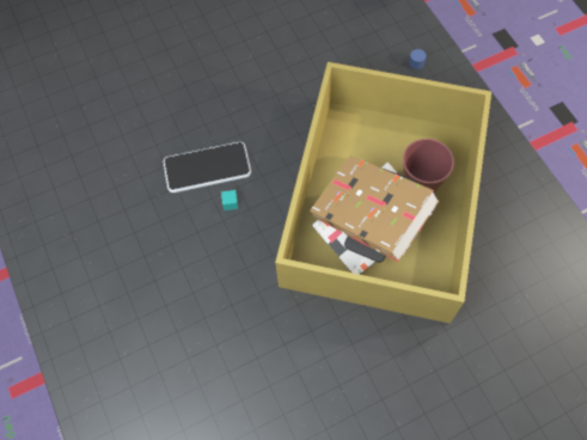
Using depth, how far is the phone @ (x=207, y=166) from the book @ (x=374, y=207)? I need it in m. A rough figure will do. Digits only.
0.4
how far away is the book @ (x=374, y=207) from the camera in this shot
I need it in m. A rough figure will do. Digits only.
1.1
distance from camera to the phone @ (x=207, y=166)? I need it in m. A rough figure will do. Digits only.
1.3
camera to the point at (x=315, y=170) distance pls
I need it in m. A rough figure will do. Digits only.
1.3
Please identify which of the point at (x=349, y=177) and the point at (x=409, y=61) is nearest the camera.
point at (x=349, y=177)
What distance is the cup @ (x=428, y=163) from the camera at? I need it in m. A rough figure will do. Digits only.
1.3
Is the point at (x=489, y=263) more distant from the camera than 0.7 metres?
Yes
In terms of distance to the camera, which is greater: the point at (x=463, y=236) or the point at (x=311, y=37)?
point at (x=311, y=37)
